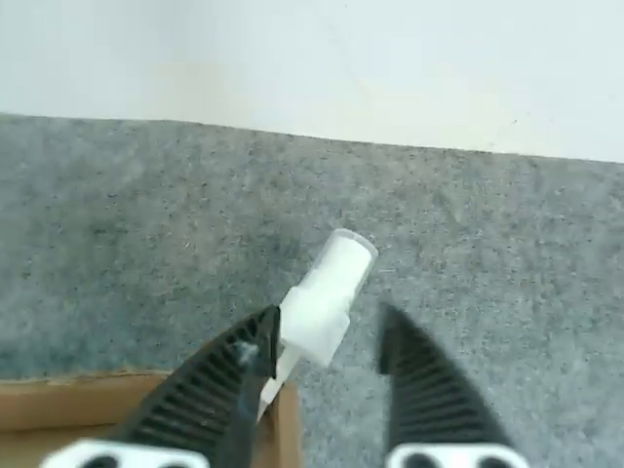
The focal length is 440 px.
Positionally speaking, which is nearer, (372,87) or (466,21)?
(466,21)

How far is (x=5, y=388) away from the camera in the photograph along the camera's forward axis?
136mm

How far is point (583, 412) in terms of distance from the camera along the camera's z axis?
17.2cm

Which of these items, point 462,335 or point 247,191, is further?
point 247,191

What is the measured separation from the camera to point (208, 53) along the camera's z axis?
20.8 centimetres

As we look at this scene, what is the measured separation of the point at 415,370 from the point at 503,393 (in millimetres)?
96

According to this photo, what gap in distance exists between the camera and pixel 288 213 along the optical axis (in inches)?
8.59

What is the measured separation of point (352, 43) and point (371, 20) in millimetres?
13

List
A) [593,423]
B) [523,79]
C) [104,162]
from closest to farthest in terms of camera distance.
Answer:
[593,423], [523,79], [104,162]

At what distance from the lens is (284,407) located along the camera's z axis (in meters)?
0.130

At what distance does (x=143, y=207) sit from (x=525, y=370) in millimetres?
188

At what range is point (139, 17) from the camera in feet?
0.642

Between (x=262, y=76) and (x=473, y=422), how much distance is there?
0.605 ft

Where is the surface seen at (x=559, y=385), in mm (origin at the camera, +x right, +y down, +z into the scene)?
(95, 61, 177)

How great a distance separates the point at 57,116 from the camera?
0.814 feet

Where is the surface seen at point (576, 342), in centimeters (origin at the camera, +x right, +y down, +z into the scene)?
(10.8, 4.6, 18.7)

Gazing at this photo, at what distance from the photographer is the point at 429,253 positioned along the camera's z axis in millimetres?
208

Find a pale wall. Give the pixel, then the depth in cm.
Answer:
(312, 58), 20.6 cm
